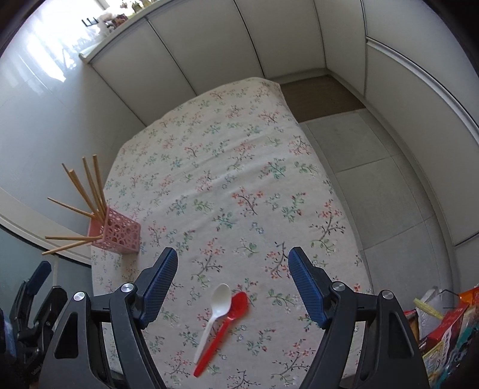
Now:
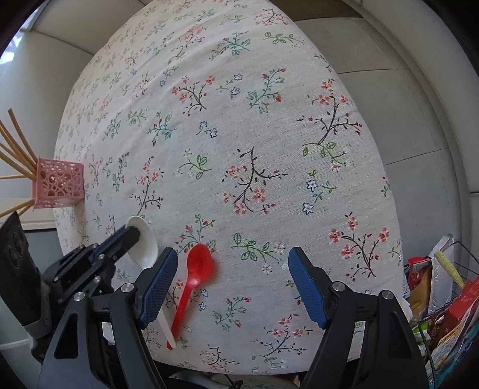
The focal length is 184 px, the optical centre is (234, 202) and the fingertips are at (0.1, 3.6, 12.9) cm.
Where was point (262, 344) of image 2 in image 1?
[279, 364]
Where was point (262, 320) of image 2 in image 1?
[282, 344]
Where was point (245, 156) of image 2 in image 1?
[279, 246]
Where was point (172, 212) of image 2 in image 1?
[228, 275]
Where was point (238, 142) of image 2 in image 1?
[275, 238]
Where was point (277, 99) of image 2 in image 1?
[299, 213]
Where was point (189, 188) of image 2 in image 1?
[242, 261]
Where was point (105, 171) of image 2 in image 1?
[169, 237]
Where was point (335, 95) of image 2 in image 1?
[331, 210]
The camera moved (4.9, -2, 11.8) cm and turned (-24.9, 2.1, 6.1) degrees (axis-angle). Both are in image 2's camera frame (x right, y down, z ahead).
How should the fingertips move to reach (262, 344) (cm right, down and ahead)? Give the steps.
Same point in image 1: (279, 364)
Lens distortion: too large to triangulate
Estimated depth ≈ 14.9 cm
Right of the camera ≈ 2.9 cm
Down from the camera ≈ 15.0 cm
From the fingertips = (right, down, depth) − fingertips = (2.9, 15.0, 14.9) − (0.1, 3.6, 12.9) = (2.8, 11.4, 2.0) cm
If I closed now, would that point be between the fingertips? no
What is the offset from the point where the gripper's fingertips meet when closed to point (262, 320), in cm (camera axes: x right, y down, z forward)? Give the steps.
Same point in image 1: (282, 344)
Lens distortion: too large to triangulate
Estimated depth ≈ 14.9 cm
Right of the camera ≈ 2.7 cm
Down from the camera ≈ 11.4 cm
From the fingertips = (right, down, depth) − fingertips = (2.7, 11.4, 14.9) − (0.1, 3.6, 12.9) = (2.6, 7.8, 2.0) cm
If I closed now, would that point be between the fingertips? no
